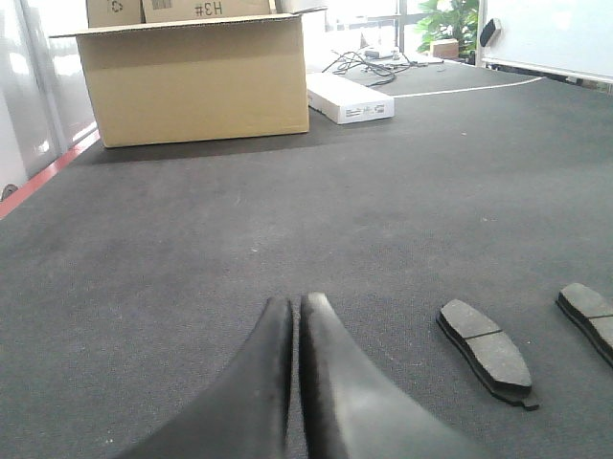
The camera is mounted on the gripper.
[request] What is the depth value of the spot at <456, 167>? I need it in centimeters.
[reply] 76.4 cm
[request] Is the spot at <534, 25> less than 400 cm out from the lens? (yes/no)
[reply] yes
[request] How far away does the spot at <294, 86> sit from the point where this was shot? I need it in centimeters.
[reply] 101.5 cm
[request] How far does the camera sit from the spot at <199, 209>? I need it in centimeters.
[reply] 68.2 cm
